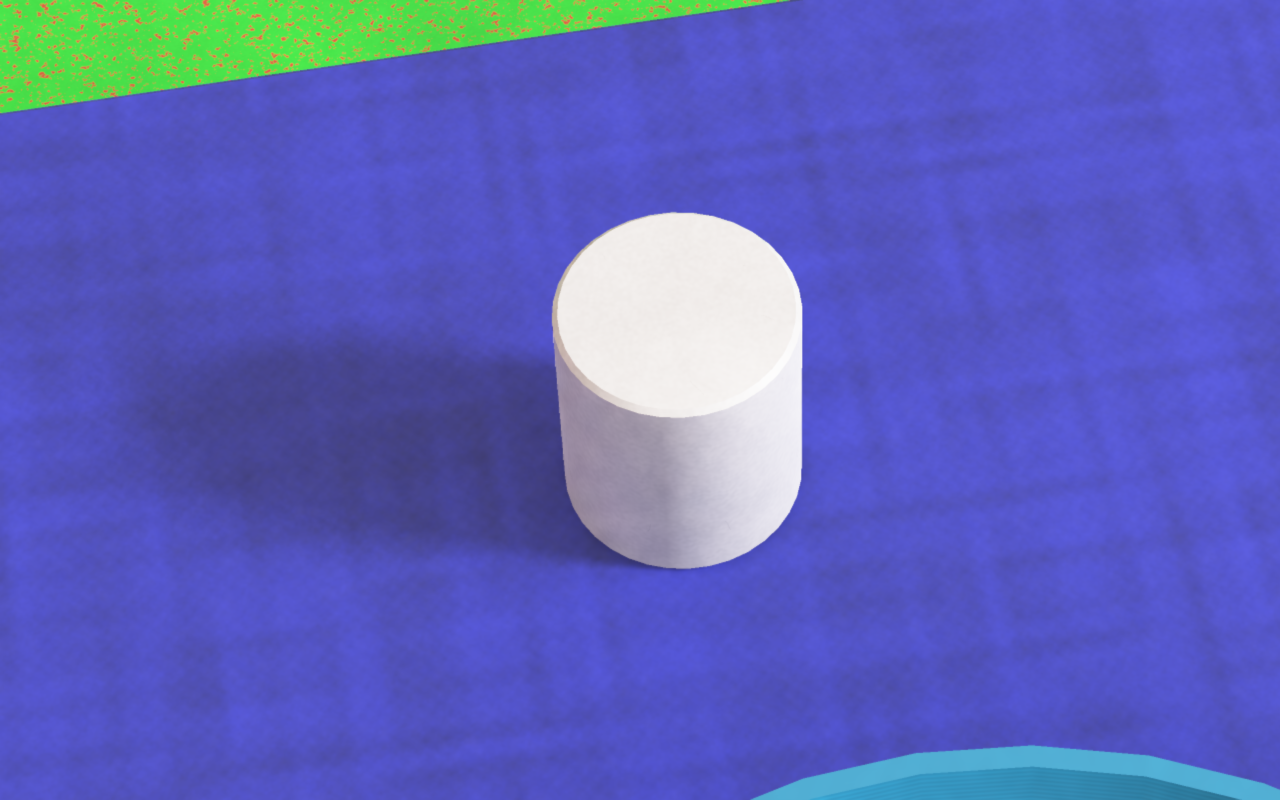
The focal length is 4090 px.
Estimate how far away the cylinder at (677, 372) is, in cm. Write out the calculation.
Real size ≈ 5.1 cm
Opposite edges: (677, 213), (677, 567)
Size in the image = 567 - 213 = 354 px
Depth = focal length · real size / size in the image = 4090 · 5.1 / 354 = 58.9 cm
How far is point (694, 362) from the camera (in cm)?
54.8
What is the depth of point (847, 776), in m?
0.51
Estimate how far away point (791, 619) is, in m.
0.57
